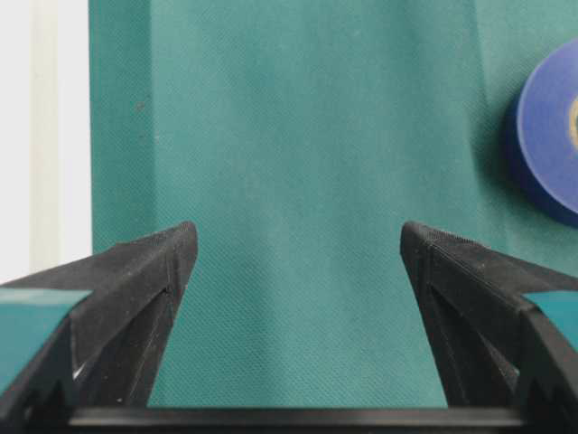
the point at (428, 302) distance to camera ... 142 millimeters
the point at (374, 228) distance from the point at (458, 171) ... 41 millimeters
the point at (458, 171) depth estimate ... 230 millimeters
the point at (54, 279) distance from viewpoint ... 112 millimeters
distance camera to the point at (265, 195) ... 233 millimeters
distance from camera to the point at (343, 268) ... 226 millimeters
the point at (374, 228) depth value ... 228 millimeters
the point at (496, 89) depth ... 236 millimeters
